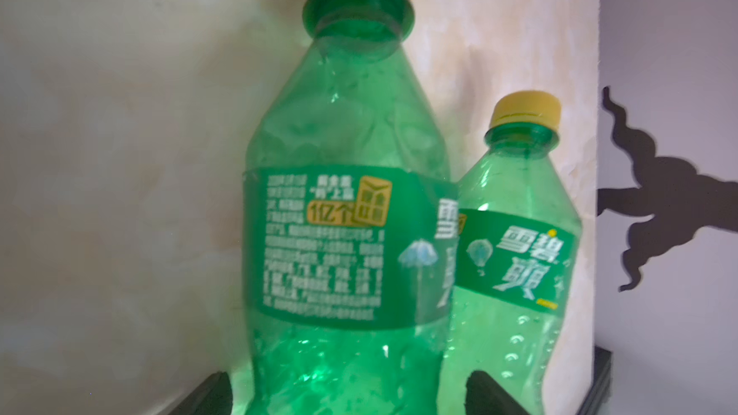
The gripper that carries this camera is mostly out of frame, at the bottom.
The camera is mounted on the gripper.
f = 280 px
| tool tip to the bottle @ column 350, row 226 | 6.3 centimetres |
